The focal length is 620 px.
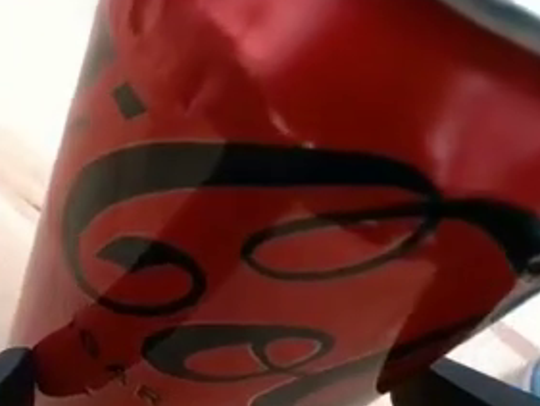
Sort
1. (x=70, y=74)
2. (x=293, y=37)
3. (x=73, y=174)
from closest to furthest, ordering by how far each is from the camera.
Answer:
(x=293, y=37) < (x=73, y=174) < (x=70, y=74)

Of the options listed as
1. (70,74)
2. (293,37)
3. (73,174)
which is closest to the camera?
(293,37)

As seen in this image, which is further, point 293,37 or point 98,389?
point 98,389

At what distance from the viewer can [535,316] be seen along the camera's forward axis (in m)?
0.229

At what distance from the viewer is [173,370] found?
78 mm

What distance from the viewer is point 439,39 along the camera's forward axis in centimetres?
5.3

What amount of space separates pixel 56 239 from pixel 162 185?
0.087 feet

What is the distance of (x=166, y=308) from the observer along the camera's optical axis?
0.232 ft

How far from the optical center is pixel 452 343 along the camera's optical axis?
0.248 feet

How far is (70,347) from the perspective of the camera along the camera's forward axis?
86 mm

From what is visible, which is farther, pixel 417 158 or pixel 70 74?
pixel 70 74

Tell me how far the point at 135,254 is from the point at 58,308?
0.024 meters

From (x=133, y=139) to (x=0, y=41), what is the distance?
6.46 inches

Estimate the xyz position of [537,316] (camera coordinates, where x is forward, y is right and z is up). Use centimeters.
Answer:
(22.9, 9.0, -4.0)

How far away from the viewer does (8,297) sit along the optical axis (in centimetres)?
14.5

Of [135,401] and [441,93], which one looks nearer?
[441,93]

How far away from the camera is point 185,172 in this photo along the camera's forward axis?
61 mm

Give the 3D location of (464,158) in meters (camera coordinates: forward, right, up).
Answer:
(0.056, 0.016, 0.004)

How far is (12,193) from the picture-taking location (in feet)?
0.544

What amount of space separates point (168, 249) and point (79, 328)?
25mm

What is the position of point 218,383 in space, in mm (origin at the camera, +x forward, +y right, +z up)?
(78, -7, -23)

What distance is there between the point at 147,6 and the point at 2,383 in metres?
0.056
